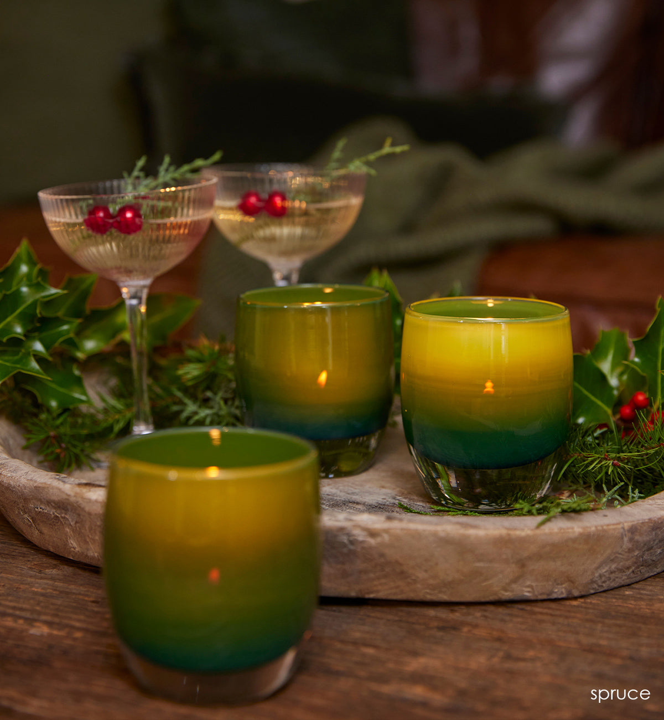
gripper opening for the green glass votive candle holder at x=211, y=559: 74 mm
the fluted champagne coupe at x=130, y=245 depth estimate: 653 mm
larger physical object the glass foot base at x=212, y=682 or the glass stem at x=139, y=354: The glass stem
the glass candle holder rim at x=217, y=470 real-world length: 70 mm
